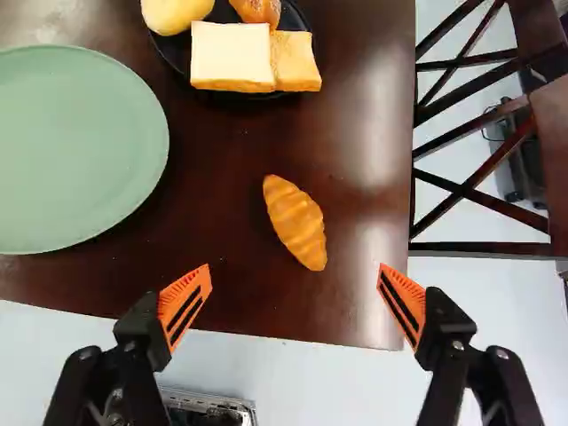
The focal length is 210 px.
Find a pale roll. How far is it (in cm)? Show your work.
Pixel: (176, 12)
Edges: (143, 18), (203, 18)
Size in the image = 203 − 143 = 60 px
Actual size ≈ 8.0 cm
Distance from the camera = focal length × actual size ÷ size in the image = 210 × 8.0 ÷ 60 = 28.0 cm
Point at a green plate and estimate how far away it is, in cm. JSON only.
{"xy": [71, 151], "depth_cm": 23.6}
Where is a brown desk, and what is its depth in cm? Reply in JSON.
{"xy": [221, 203], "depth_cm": 28.3}
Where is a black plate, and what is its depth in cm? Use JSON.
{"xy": [170, 55], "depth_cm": 29.3}
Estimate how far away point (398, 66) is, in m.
0.431
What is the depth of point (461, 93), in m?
0.595
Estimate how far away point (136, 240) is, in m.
0.246
